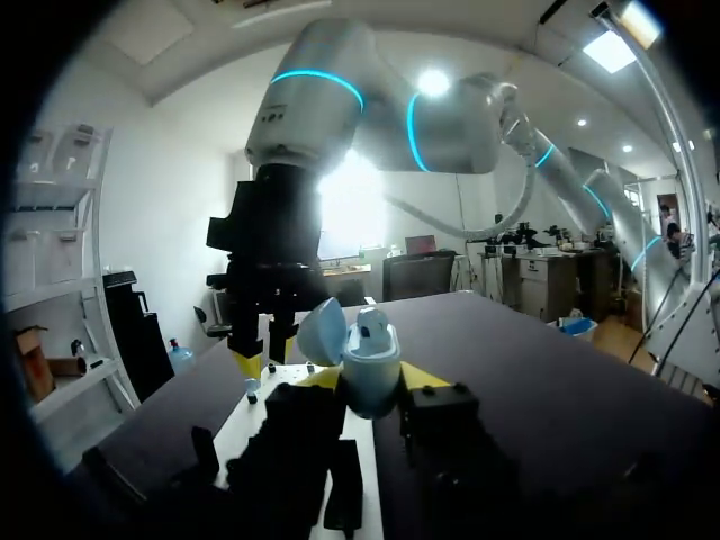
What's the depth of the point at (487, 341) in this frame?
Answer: around 34.1 cm
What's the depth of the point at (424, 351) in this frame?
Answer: around 34.9 cm
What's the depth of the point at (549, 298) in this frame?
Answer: around 131.9 cm
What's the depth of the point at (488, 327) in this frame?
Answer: around 39.2 cm
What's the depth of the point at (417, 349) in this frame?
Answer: around 36.1 cm
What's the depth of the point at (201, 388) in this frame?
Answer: around 25.6 cm
